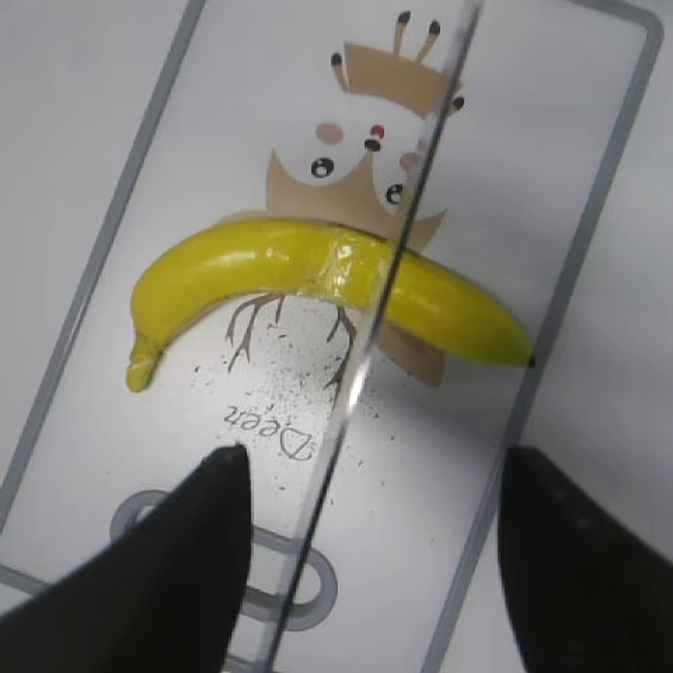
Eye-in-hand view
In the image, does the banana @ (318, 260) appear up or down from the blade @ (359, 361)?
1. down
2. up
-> 2. up
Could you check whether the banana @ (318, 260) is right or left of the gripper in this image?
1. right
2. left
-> 2. left
